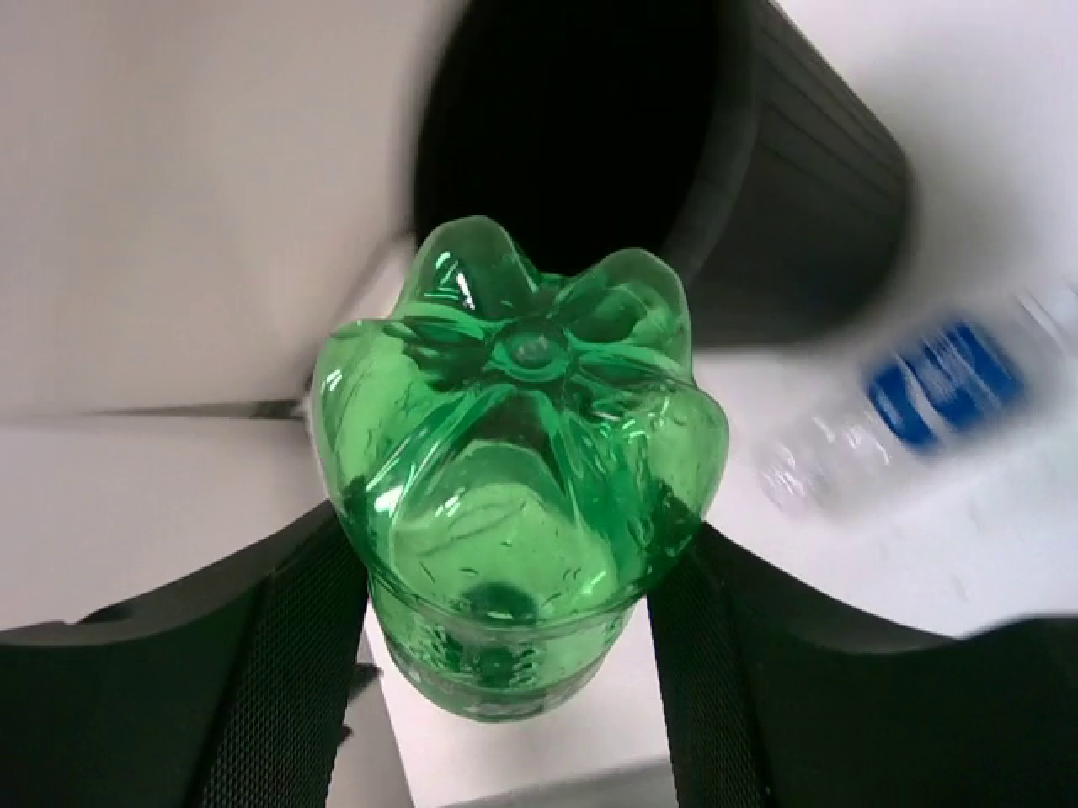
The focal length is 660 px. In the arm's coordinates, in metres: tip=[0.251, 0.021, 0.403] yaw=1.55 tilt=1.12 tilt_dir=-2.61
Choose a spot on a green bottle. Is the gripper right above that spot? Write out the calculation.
Green bottle: pixel (522, 441)
Going straight down, the gripper lands at: (962, 439)
Gap right in the picture ≈ 0.049 m (measured parallel to the ground, though from here the point appears left of the landing spot)
Gap up in the picture ≈ 0.014 m
Picture right, in the arm's axes = (cos(yaw), sin(yaw)) = (cos(1.55), sin(1.55)) = (0.021, 1.000)
Picture up, in the arm's axes = (-sin(yaw), cos(yaw)) = (-1.000, 0.021)
Move = gap right × picture right + gap up × picture up = 0.049 × (0.021, 1.000) + 0.014 × (-1.000, 0.021) = (-0.013, 0.049) m
Target = tip + move = (0.251, 0.021) + (-0.013, 0.049) = (0.238, 0.070) m
Distance to move = √((-0.013)² + 0.049²) = 0.051 m
Lined up (within 0.02 m)? 0.051 ≥ 0.02, so no
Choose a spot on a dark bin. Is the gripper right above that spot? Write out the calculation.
Dark bin: pixel (683, 130)
Going straight down, the gripper lands at: (962, 439)
Gap right in the picture ≈ -0.153 m
Gap up in the picture ≈ 0.208 m
Picture right, in the arm's axes = (cos(yaw), sin(yaw)) = (cos(1.55), sin(1.55)) = (0.021, 1.000)
Picture up, in the arm's axes = (-sin(yaw), cos(yaw)) = (-1.000, 0.021)
Move = gap right × picture right + gap up × picture up = -0.153 × (0.021, 1.000) + 0.208 × (-1.000, 0.021) = (-0.211, -0.149) m
Target = tip + move = (0.251, 0.021) + (-0.211, -0.149) = (0.040, -0.128) m
Distance to move = √((-0.211)² + (-0.149)²) = 0.258 m
Lined up (within 0.02 m)? 0.258 ≥ 0.02, so no
